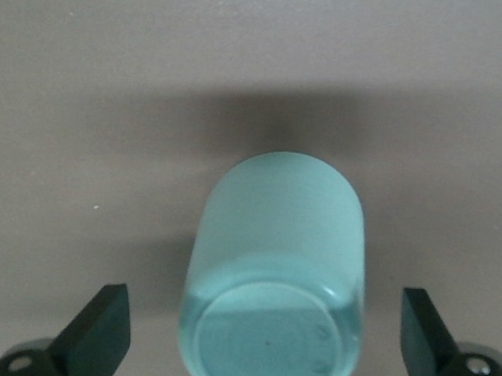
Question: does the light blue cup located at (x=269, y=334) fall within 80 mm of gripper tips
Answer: yes

